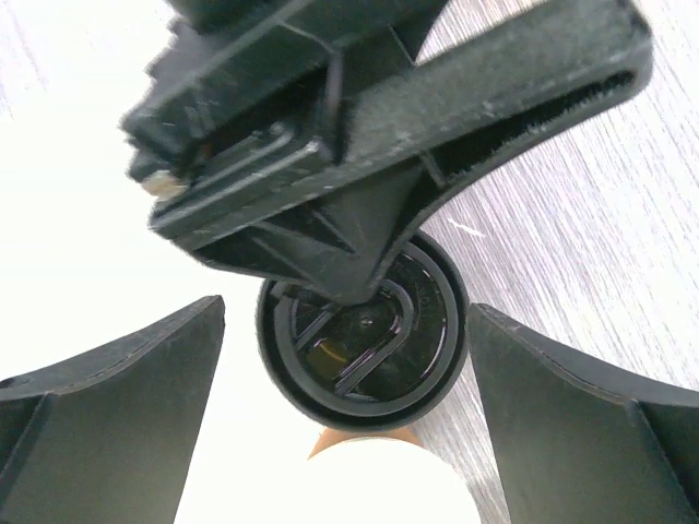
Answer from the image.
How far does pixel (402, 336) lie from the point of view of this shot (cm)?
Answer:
16.1 cm
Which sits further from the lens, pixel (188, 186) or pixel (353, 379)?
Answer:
pixel (353, 379)
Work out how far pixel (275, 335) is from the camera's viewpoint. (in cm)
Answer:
16.1 cm
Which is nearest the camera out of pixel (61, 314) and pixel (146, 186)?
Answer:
pixel (146, 186)
